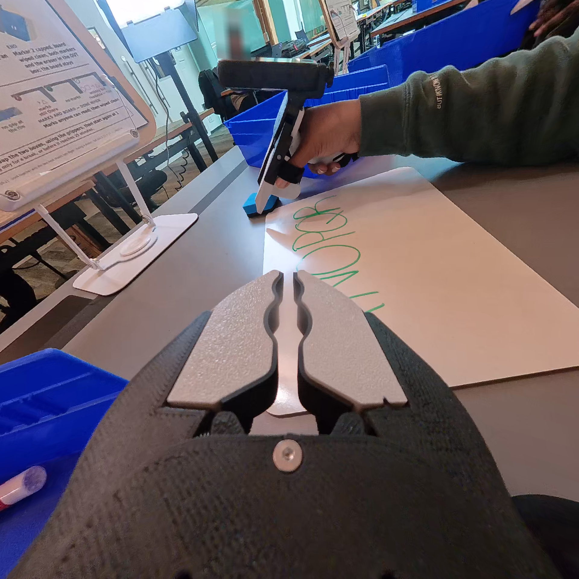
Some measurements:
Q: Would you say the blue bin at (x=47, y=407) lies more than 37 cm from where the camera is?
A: no
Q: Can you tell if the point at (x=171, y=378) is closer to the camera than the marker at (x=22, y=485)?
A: yes
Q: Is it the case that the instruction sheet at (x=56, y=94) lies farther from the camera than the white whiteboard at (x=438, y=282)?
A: yes
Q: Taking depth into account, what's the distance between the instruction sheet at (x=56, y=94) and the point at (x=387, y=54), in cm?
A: About 65.5 cm.
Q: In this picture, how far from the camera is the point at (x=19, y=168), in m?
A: It's 0.300 m away.
